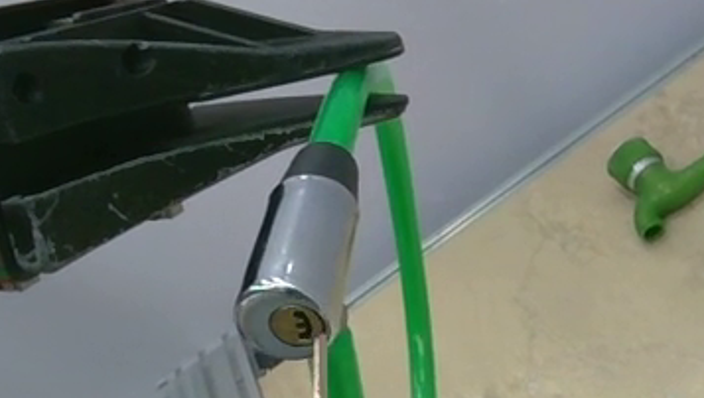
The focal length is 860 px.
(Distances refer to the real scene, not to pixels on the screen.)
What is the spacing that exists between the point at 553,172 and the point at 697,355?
0.248m

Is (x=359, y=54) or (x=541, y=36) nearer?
(x=359, y=54)

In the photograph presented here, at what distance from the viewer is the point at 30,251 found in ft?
0.735

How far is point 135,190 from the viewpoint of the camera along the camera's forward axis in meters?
0.238

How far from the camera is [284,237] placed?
181 millimetres

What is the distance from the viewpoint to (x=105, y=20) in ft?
0.839

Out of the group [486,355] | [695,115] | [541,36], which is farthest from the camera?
[541,36]

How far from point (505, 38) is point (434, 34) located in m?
0.068

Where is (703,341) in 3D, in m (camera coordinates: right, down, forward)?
(0.232, 0.095, 0.561)

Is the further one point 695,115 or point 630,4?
point 630,4

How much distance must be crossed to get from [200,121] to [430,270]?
52.4 cm

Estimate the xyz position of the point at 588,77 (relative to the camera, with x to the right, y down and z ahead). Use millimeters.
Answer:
(222, -112, 827)

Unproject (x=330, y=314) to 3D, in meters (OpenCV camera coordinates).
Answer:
(-0.004, 0.024, 0.173)

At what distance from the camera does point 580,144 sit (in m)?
0.776

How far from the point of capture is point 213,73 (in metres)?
0.243

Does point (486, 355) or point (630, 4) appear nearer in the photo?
point (486, 355)

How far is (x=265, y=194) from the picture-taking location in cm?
78.4

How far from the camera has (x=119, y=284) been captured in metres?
0.780

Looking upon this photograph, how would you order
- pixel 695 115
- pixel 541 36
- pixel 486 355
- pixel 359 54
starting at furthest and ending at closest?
pixel 541 36 > pixel 695 115 > pixel 486 355 > pixel 359 54

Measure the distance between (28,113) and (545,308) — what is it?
506mm

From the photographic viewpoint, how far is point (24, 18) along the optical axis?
0.828ft

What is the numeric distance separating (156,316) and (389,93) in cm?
59.0

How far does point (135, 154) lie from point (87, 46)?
3.3 centimetres
